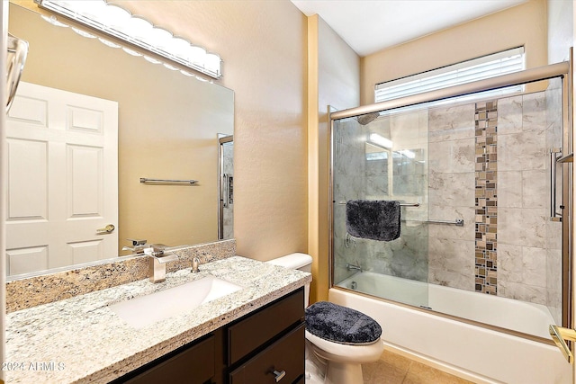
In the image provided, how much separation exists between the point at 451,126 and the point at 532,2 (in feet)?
3.38

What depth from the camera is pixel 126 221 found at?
107 centimetres

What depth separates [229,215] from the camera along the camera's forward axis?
1.46 metres

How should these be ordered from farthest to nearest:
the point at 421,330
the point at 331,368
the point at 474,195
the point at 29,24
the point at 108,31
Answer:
the point at 474,195, the point at 421,330, the point at 331,368, the point at 108,31, the point at 29,24

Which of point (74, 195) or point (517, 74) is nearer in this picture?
point (74, 195)

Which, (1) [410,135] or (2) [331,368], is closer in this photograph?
(2) [331,368]

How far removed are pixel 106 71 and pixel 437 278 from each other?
2.79m

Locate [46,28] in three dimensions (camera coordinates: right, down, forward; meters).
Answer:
(-0.83, -0.56, 0.87)

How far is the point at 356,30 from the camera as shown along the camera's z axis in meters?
2.31

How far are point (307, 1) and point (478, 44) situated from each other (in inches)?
60.5

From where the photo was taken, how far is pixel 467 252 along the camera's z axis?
2.25 m

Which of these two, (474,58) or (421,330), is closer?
(421,330)

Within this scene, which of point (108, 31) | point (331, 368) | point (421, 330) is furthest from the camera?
point (421, 330)

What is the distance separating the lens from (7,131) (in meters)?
0.78

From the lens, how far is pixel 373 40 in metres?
2.50

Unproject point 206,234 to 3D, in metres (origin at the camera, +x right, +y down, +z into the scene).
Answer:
(-0.43, 0.22, 1.35)

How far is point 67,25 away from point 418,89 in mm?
2682

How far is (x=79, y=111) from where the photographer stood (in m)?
0.93

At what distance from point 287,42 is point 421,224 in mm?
1896

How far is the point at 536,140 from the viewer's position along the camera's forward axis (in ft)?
6.48

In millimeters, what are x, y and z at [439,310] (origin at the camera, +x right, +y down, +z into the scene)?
(1212, 950, 2045)

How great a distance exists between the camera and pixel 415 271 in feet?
7.40

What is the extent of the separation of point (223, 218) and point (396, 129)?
5.68 feet
